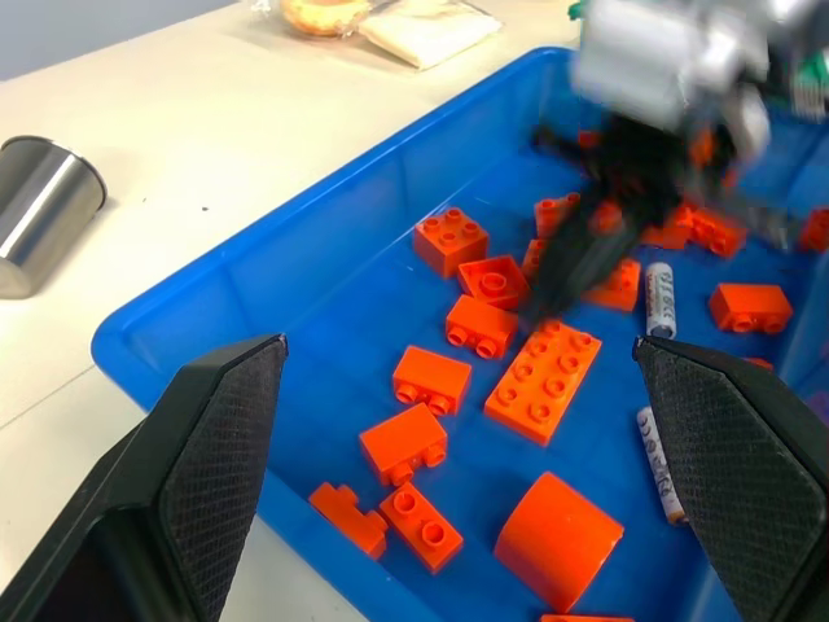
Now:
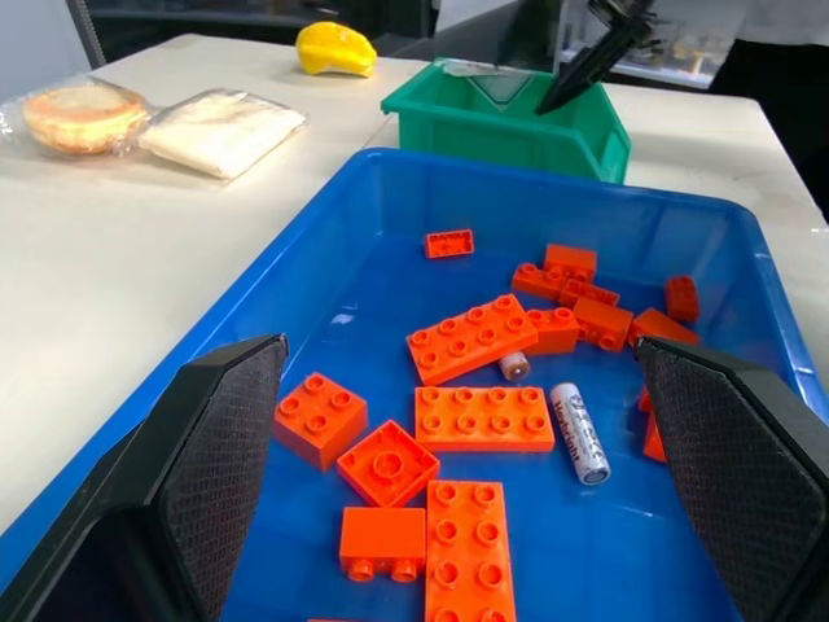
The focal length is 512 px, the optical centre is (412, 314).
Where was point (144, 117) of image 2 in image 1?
[367, 7]
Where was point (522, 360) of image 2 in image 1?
hidden
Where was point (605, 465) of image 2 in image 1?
[672, 325]
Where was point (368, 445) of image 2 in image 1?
[484, 264]
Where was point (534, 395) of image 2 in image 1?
[630, 266]
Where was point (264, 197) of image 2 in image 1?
[449, 87]
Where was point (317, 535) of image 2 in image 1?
[430, 312]
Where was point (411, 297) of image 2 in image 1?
[551, 180]
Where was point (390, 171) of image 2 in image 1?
[561, 70]
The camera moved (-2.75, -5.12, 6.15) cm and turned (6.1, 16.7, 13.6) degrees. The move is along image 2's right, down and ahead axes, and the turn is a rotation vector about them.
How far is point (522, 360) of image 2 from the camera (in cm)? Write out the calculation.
Match in image 1: hidden, so can't triangulate
Estimated depth ≈ 24.9 cm
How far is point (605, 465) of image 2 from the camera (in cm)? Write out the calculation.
Match in image 1: (672, 325)
Lens distortion: small
With the camera's turn undone = (672, 325) rotated by (-6.1, -16.7, -13.6) degrees = (508, 337)
Disparity in y = 337 - 465 = -128 px
Pixels from centre = 337 - 314 = 23 px
Depth = (focal length * move down - pixels from centre * move ahead) / disparity = (512 * (-5.12) - 23 * 6.15) / (-128) = (-2621.44 - 141.45) / (-128) = -2762.89 / (-128) = 21.6 cm
